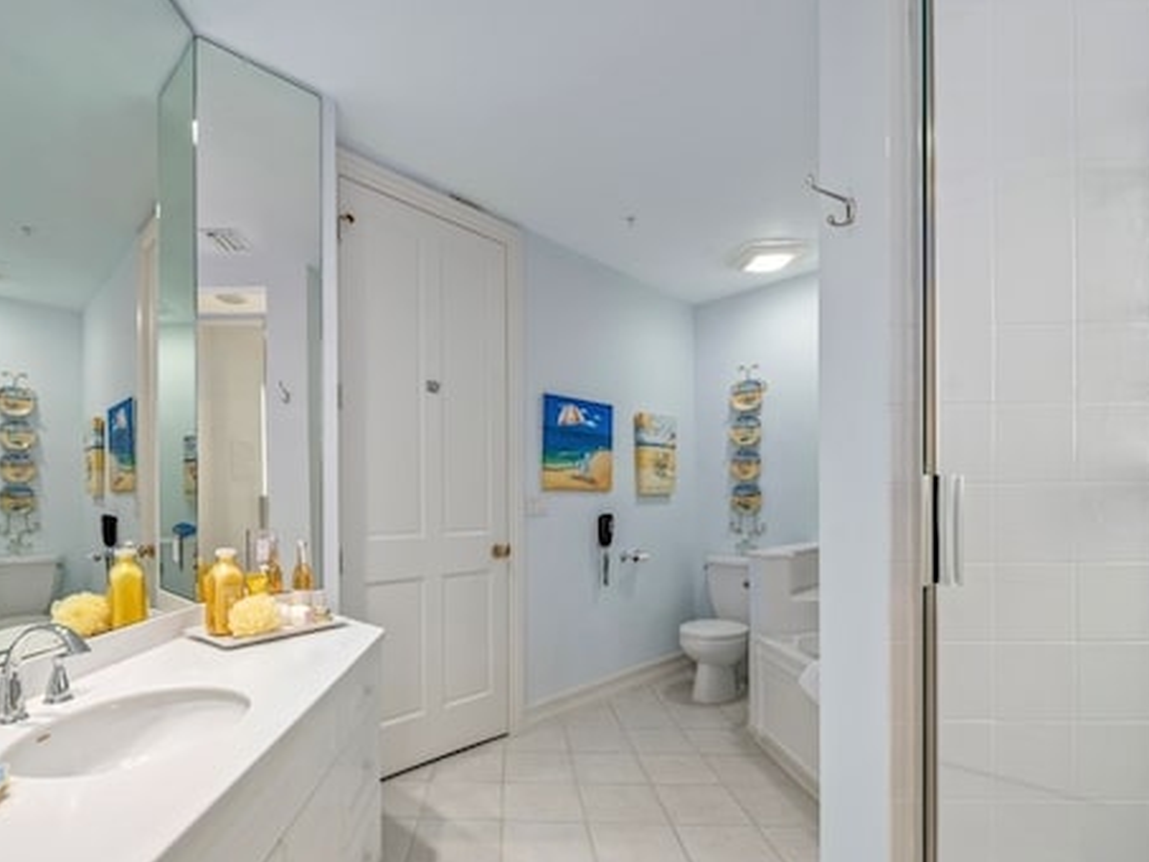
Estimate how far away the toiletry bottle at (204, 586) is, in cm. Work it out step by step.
Endpoints: (209, 557), (203, 621)
Real span: about 19.3 cm
Span in the image = sqrt((209 - 203)^2 + (621 - 557)^2) = 64 px
Focal length: about 580 px
Distance from the camera = focal length * real span / span in the image = 580 * 19.3 / 64 = 174.9 cm
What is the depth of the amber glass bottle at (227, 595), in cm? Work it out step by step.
Endpoints: (227, 547), (228, 633)
Real span: about 23.5 cm
Span in the image = sqrt((228 - 227)^2 + (633 - 547)^2) = 86 px
Distance from the camera = focal length * real span / span in the image = 580 * 23.5 / 86 = 158.5 cm
